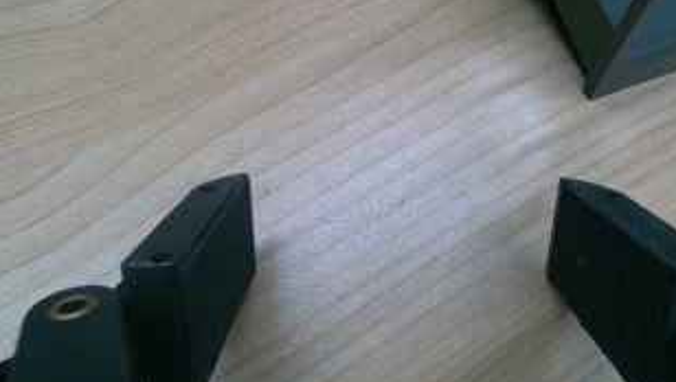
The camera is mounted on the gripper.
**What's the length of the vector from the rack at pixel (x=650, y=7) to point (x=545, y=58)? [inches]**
approx. 1.4 inches

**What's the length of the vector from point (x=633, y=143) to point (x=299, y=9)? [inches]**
approx. 4.1 inches

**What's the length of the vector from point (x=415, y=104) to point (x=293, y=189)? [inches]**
approx. 1.6 inches

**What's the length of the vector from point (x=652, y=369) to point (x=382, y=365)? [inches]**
approx. 2.0 inches

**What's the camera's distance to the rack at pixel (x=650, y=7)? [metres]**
approx. 0.102 metres

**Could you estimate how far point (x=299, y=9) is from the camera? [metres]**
approx. 0.148 metres

